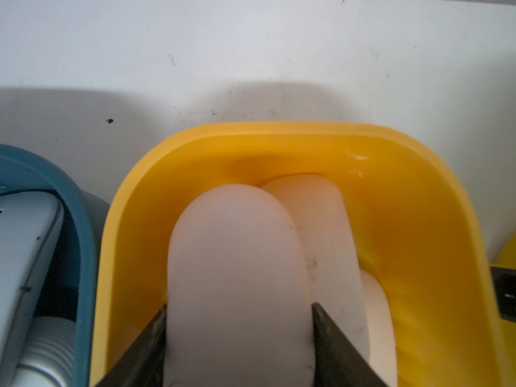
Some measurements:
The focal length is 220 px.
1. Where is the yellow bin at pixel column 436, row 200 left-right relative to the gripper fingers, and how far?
Probably 97mm to the right.
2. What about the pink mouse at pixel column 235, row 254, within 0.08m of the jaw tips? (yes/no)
yes
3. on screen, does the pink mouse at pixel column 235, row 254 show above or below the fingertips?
The pink mouse at pixel column 235, row 254 appears above the fingertips in the shot.
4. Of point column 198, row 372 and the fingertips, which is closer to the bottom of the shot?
Point column 198, row 372 is nearer the bottom of the shot than the fingertips.
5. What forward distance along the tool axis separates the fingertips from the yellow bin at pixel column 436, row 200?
Approximately 33mm.
